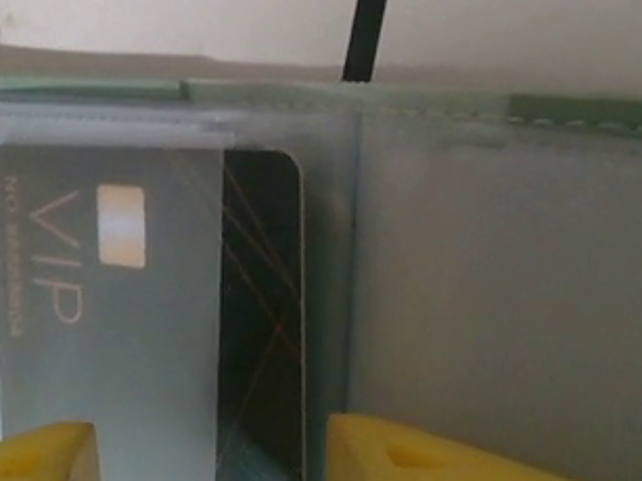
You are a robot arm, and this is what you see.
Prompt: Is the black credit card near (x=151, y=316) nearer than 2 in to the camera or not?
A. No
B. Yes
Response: A

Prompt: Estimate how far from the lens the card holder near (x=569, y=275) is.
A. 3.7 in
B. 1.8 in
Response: A

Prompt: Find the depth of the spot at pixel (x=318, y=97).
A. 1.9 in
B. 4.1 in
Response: B

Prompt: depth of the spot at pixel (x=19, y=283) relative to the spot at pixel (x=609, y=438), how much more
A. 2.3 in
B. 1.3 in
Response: B

